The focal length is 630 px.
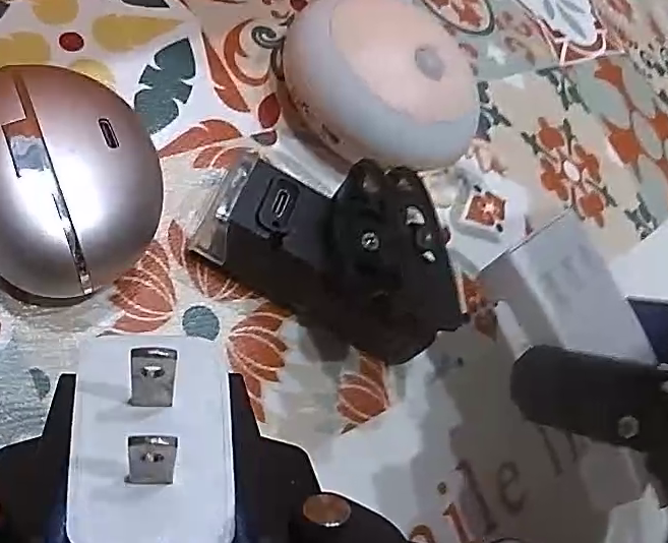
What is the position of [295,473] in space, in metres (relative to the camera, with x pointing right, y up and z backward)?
(-0.005, -0.031, -0.093)

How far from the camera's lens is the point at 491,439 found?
191 mm

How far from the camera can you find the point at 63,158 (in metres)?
0.128

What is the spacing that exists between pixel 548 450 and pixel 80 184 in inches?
6.68

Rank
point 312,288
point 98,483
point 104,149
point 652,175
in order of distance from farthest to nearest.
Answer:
point 652,175 → point 312,288 → point 104,149 → point 98,483

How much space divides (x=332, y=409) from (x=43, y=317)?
0.265 feet

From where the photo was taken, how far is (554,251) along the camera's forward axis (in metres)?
0.164

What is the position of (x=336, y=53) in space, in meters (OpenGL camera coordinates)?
(0.003, 0.065, -0.182)

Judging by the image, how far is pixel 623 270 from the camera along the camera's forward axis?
255 millimetres

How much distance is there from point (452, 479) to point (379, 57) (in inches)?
5.01

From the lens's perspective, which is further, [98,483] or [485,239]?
[485,239]

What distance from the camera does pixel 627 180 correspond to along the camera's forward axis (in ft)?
0.931

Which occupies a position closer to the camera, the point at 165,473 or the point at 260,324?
the point at 165,473

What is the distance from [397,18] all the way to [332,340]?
105 millimetres

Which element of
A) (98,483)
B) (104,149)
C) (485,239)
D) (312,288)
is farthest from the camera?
(485,239)

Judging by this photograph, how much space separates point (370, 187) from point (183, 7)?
0.339ft

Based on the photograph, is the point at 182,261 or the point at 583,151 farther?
the point at 583,151

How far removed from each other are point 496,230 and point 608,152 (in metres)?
0.107

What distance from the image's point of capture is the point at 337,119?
18.4 cm

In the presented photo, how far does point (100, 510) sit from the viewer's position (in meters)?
0.080

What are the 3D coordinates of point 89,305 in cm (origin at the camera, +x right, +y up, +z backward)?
(-6.1, -0.9, -14.9)

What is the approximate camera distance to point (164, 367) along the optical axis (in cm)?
9.1

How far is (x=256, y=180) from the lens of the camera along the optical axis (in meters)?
0.160
